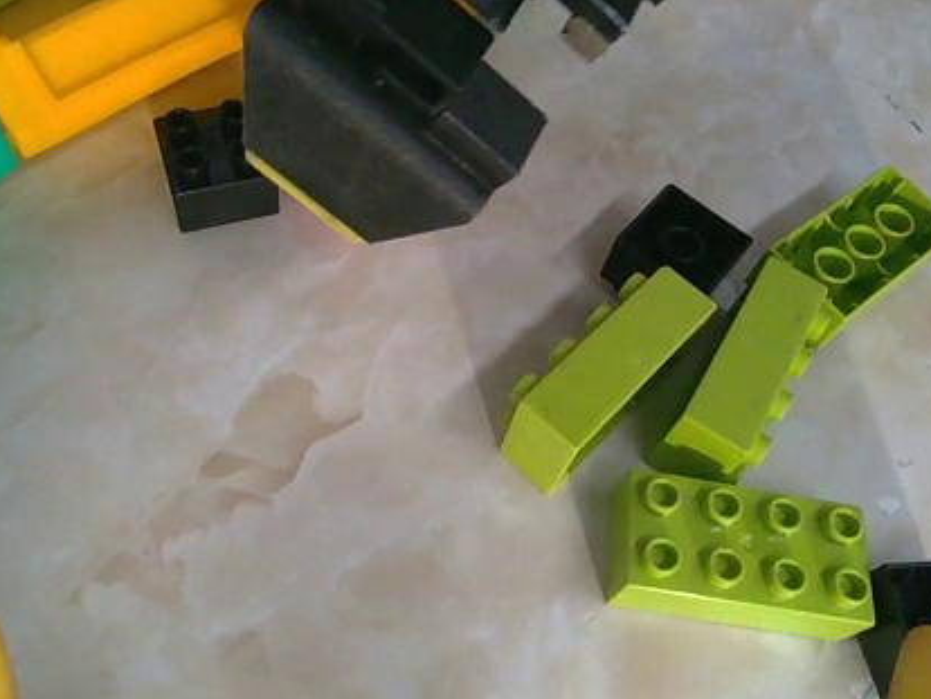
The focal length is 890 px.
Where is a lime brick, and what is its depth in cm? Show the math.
Position in the image: (740, 554)
Opposite edges: (610, 534), (868, 577)
Size in the image = sqrt((868 - 610)**2 + (577 - 534)**2) = 262 px
True size ~ 6.4 cm
Distance from the camera = focal length * true size / size in the image = 890 * 6.4 / 262 = 21.7 cm
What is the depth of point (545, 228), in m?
0.29
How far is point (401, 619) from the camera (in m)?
0.22
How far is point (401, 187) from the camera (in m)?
0.19
